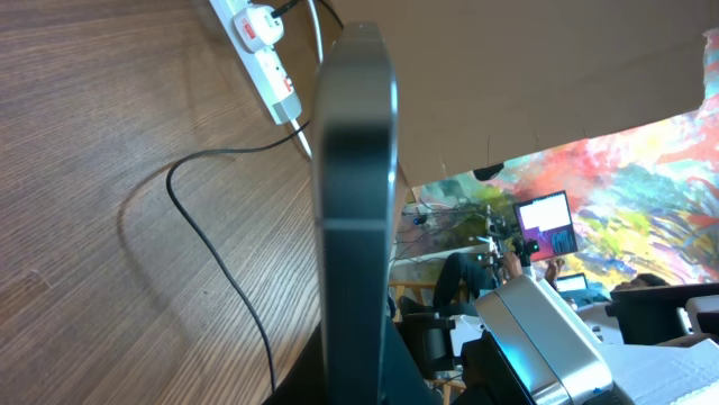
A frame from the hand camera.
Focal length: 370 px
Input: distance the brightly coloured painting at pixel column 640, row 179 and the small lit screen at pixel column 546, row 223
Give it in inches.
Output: 23.2 in
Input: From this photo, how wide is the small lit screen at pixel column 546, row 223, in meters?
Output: 0.328 m
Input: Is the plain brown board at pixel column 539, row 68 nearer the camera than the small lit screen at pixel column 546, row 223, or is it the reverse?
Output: The plain brown board
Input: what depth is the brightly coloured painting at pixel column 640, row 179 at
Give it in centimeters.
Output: 219.5 cm
